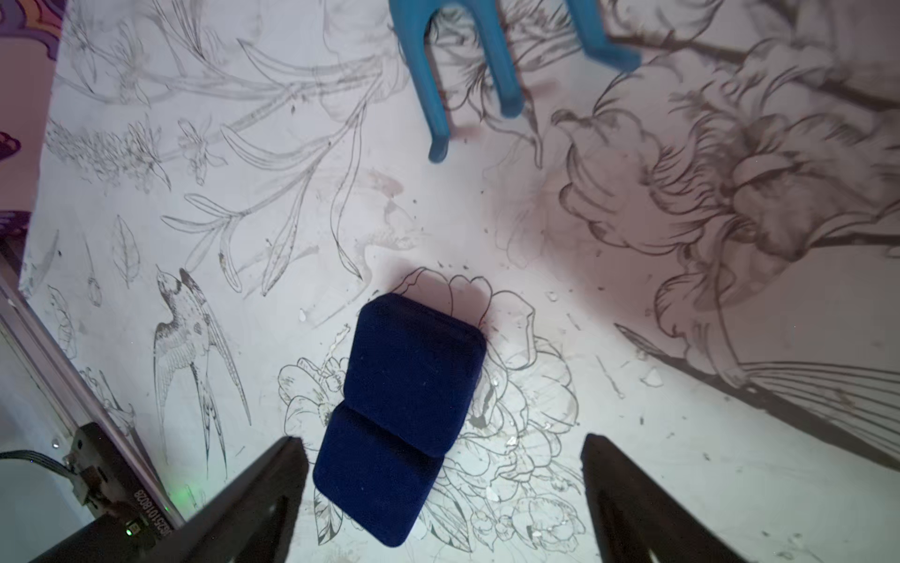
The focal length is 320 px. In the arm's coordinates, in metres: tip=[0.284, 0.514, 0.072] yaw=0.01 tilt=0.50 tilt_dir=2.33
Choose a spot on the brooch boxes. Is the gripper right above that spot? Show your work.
Brooch boxes: pixel (414, 376)
Spot straight below the gripper: (476, 396)
Error right in the image ~ -0.026 m
Error up in the image ~ 0.007 m
Image right, in the arm's axes = (cos(yaw), sin(yaw)) = (cos(0.01), sin(0.01)) = (1.000, 0.010)
Image up, in the arm's axes = (-sin(yaw), cos(yaw)) = (-0.010, 1.000)
Move = error right * image right + error up * image up = -0.026 * (1.000, 0.010) + 0.007 * (-0.010, 1.000) = (-0.026, 0.007) m
Goal = tip + move = (0.284, 0.514) + (-0.026, 0.007) = (0.258, 0.521) m
Distance to move = sqrt((-0.026)**2 + 0.007**2) = 0.027 m
Lined up (within 0.02 m)? 0.027 >= 0.02, so no
